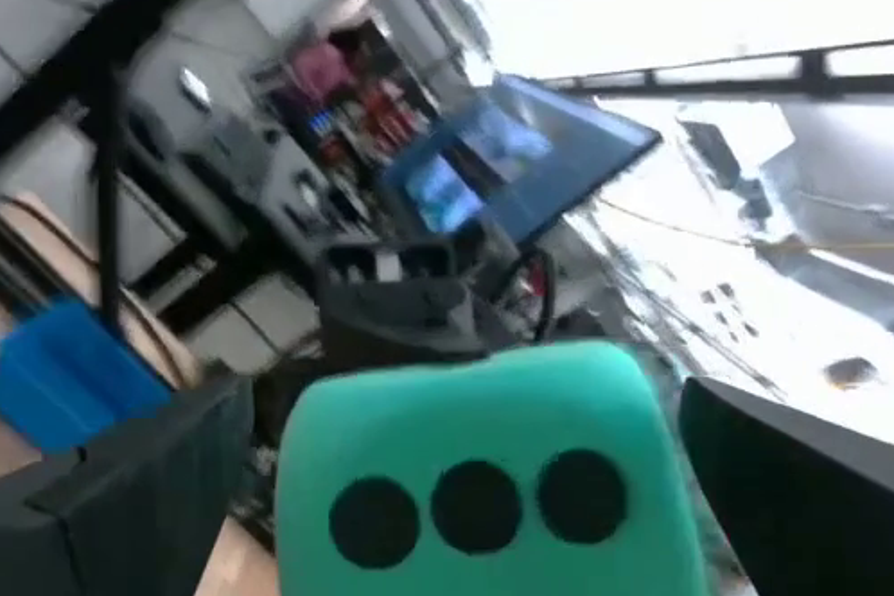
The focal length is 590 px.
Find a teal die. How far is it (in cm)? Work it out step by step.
Location: (483, 501)
Endpoints: (279, 481), (683, 481)
Apparent size = 683 - 279 = 404 px
Physical size ~ 6.6 cm
Distance = focal length * physical size / apparent size = 590 * 6.6 / 404 = 9.6 cm
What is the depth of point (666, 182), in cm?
409.9
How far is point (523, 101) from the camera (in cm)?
114.9
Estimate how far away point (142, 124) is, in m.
0.872
